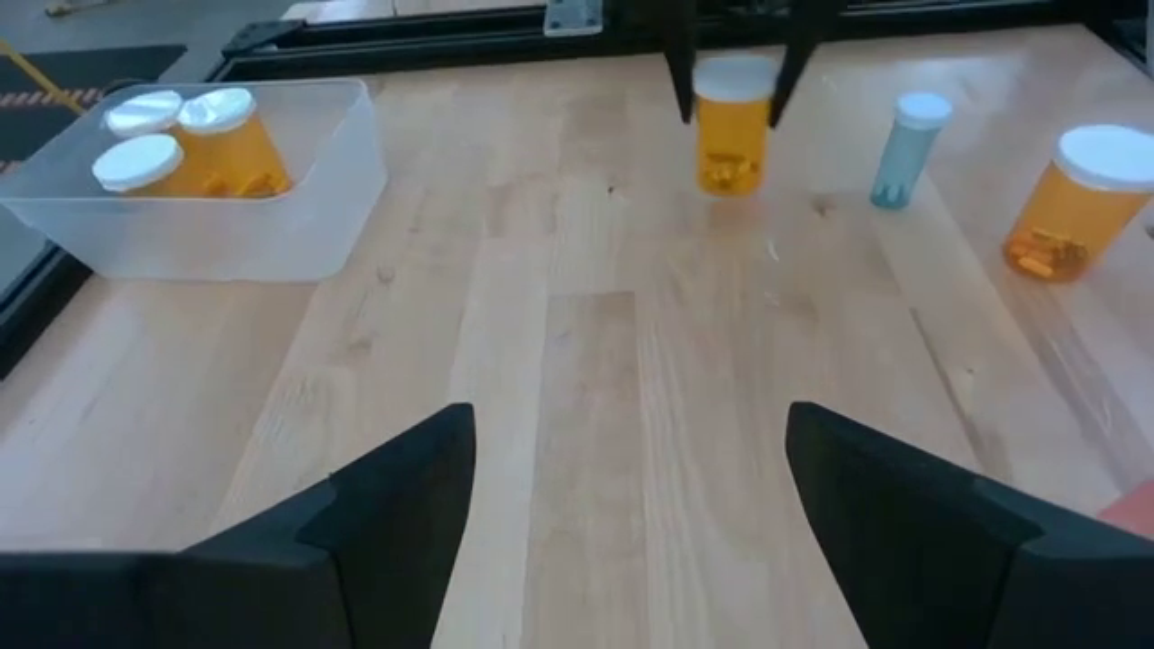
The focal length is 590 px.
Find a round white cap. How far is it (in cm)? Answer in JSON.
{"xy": [141, 116], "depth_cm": 35.8}
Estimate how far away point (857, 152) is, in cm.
38.5
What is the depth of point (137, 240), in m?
0.326
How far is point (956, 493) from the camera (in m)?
0.069
